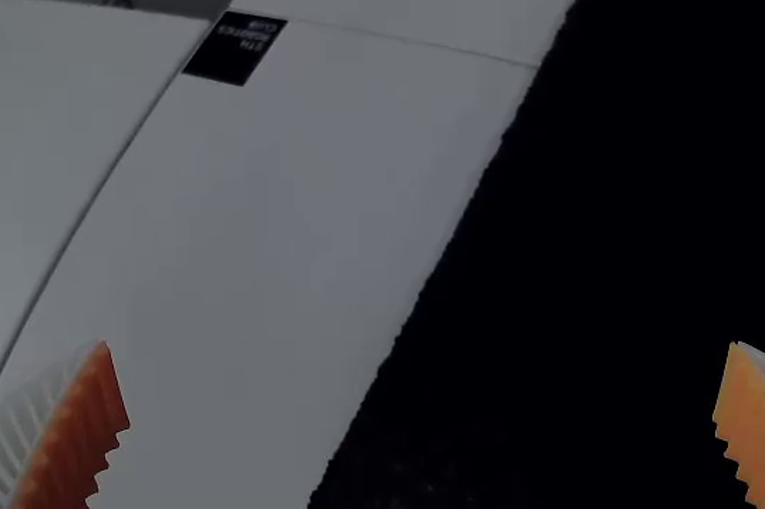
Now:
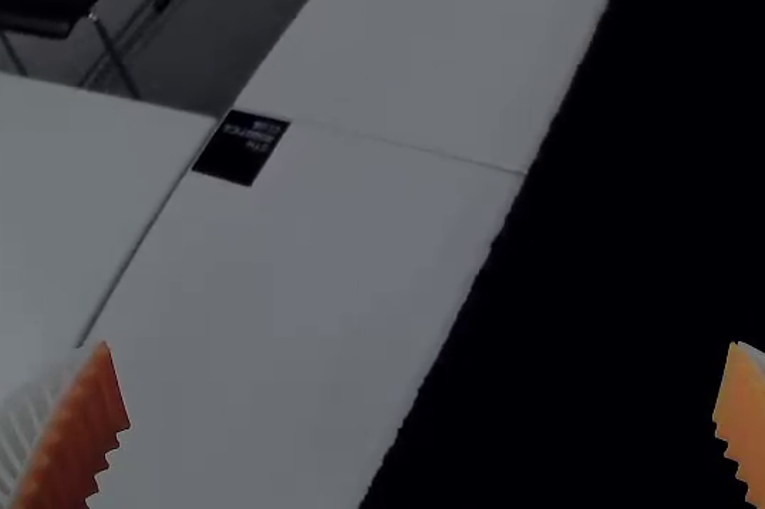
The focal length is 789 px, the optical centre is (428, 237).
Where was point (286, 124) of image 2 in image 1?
[283, 22]
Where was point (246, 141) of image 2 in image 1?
[240, 41]
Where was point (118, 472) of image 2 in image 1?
hidden
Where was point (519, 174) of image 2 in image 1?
[530, 68]
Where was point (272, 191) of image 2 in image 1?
[266, 89]
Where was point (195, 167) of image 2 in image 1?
[186, 69]
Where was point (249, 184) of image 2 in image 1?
[242, 83]
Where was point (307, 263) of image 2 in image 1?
[300, 162]
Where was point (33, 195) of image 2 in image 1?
[20, 109]
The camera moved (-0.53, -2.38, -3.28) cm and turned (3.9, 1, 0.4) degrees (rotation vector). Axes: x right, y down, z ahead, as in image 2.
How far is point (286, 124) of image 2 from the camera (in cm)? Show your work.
Same point in image 1: (283, 22)
Lens distortion: too large to triangulate
Depth by eye ≈ 46.0 cm
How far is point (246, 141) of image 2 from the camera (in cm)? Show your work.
Same point in image 1: (240, 41)
Lens distortion: too large to triangulate
Depth by eye ≈ 46.1 cm
